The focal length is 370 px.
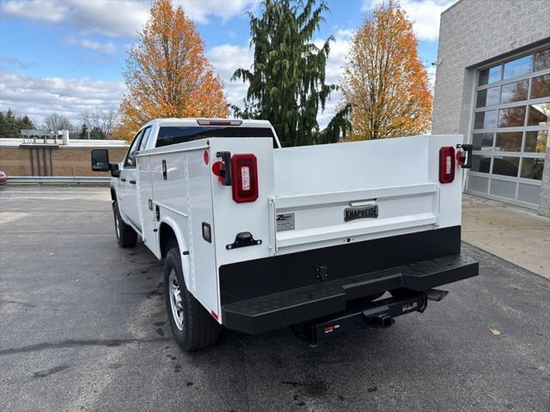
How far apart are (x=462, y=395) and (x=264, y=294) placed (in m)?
1.60

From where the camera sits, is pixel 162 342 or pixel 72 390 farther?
pixel 162 342

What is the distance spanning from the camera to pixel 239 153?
2.27 meters

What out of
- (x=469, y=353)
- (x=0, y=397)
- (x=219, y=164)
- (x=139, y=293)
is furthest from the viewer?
(x=139, y=293)

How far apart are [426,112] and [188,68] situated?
10.5 m

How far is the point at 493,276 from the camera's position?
5.13 m

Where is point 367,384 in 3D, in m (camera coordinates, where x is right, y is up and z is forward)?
(0.69, -1.33, 2.77)

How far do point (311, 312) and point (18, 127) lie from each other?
7388 centimetres

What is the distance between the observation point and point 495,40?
1088cm

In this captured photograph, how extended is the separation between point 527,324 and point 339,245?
2.47m

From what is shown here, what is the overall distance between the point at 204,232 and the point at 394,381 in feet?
5.99

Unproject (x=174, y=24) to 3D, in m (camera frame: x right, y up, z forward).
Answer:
(-4.48, 8.12, 16.67)

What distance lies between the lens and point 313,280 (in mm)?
2602

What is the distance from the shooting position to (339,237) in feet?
8.70

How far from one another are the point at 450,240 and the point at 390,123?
500 inches

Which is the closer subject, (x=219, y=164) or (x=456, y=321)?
(x=219, y=164)

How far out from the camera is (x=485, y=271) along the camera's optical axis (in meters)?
5.33

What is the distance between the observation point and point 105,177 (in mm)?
23688

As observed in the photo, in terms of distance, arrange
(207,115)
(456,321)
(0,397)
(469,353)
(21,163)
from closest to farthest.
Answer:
(0,397)
(469,353)
(456,321)
(207,115)
(21,163)

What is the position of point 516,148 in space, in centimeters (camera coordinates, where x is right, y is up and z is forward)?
(688, 165, 1060)

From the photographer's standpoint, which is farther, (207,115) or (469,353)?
(207,115)

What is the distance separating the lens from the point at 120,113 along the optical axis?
17.1 m

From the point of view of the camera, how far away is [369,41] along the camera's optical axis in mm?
14414
